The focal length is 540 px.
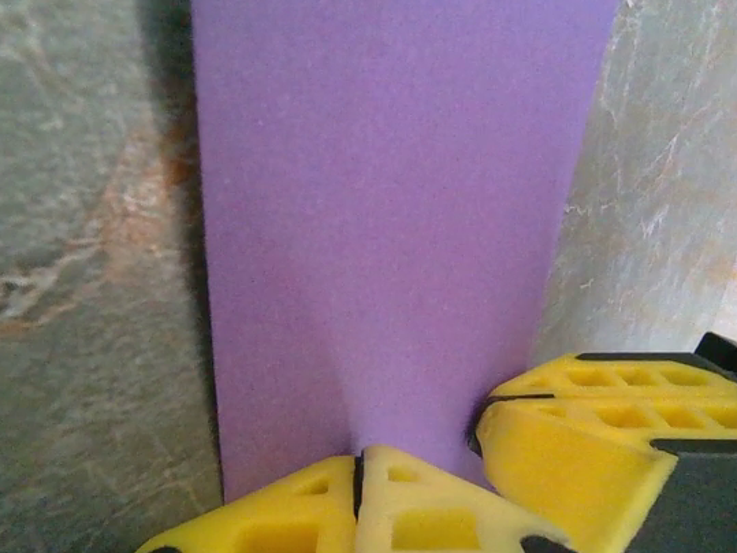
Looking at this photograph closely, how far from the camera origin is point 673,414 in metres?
0.121

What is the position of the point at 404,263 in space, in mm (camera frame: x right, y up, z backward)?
(6, 2, -87)

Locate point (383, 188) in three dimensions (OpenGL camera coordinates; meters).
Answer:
(0.002, 0.013, -0.077)

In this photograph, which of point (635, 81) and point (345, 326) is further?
point (635, 81)

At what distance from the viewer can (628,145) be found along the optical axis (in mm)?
157

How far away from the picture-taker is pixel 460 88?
3.28 inches

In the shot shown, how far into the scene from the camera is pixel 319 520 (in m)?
0.069

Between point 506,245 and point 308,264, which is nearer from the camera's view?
point 308,264

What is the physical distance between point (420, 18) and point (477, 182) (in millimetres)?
32

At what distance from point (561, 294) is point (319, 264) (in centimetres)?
10.0

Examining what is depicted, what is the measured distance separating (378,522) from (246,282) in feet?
0.111

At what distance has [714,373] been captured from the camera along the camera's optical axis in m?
0.143

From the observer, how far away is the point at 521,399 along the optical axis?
0.125 metres

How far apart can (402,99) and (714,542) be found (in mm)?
106

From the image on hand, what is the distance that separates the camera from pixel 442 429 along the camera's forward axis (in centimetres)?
11.6

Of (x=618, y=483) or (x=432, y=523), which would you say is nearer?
(x=432, y=523)

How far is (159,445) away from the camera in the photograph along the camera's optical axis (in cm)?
6.1
